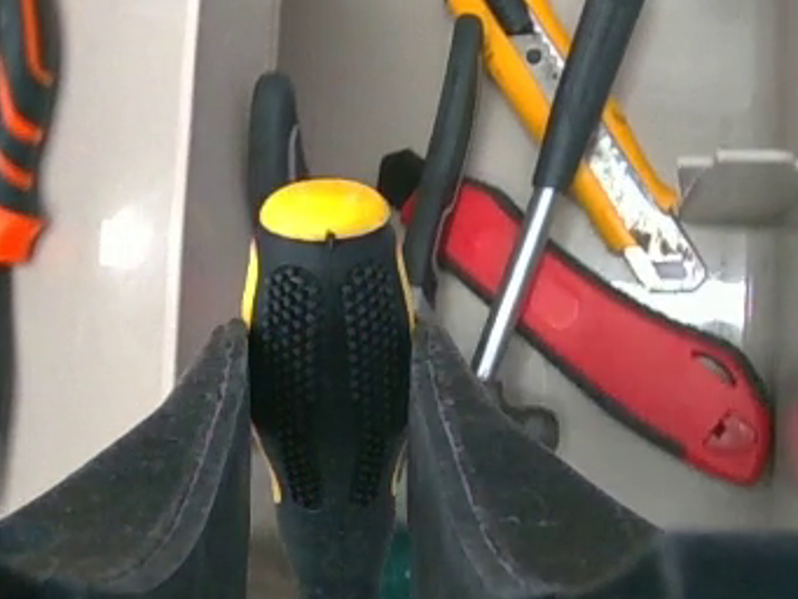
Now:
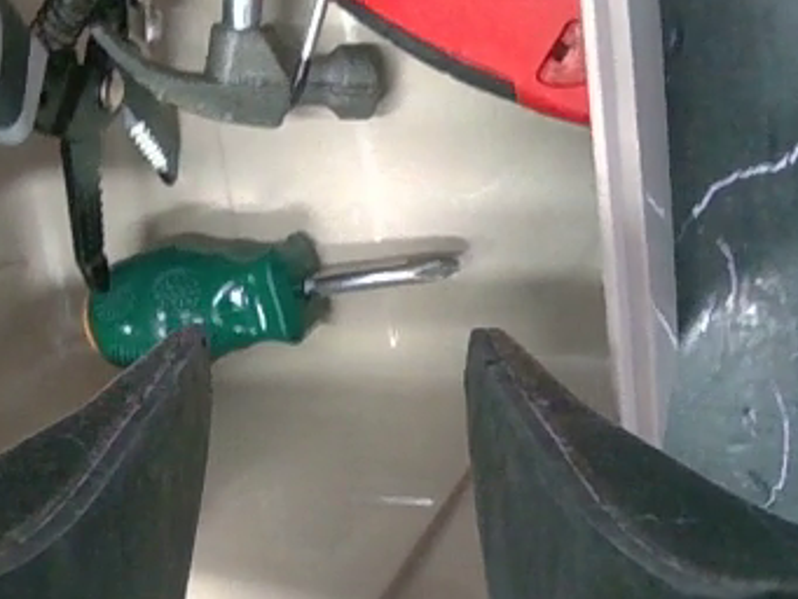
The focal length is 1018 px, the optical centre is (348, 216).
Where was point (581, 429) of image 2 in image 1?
on the gripper
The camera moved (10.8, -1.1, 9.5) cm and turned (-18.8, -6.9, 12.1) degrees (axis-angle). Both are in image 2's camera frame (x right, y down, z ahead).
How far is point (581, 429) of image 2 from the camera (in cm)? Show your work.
In image 1: it moves with the camera, so can't triangulate
Estimated depth ≈ 10.1 cm
